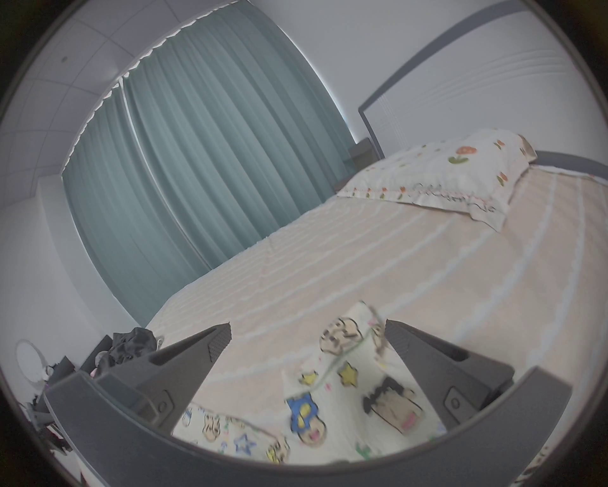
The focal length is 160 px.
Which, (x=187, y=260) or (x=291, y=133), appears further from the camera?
(x=187, y=260)

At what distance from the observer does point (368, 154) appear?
1.035 metres

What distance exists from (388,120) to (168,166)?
1.649m

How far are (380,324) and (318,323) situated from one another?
0.090 metres

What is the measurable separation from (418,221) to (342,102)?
1245mm

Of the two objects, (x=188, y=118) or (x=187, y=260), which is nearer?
(x=188, y=118)

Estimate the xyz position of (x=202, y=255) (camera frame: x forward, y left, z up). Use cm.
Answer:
(132.7, 91.1, -10.3)

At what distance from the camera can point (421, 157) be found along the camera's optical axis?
39.3cm

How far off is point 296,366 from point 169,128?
5.874 ft

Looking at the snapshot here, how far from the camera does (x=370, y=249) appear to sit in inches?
12.54

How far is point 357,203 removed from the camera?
61.4cm

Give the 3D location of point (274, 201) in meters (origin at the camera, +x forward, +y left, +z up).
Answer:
(1.293, 0.239, 0.346)

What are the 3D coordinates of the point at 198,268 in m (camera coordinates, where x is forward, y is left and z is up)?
(1.366, 0.990, -0.226)

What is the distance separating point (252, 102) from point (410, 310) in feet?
5.125

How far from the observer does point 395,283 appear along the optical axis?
21.3 cm

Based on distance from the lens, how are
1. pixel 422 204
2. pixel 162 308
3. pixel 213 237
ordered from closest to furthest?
pixel 422 204 < pixel 162 308 < pixel 213 237

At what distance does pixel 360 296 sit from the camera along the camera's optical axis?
9.05 inches

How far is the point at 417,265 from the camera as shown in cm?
21.5

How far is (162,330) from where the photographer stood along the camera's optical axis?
0.538 m

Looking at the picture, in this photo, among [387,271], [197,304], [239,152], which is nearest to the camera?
[387,271]

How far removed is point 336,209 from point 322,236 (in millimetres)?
230

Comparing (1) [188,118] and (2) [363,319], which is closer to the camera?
(2) [363,319]

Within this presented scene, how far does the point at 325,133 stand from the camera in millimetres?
1205
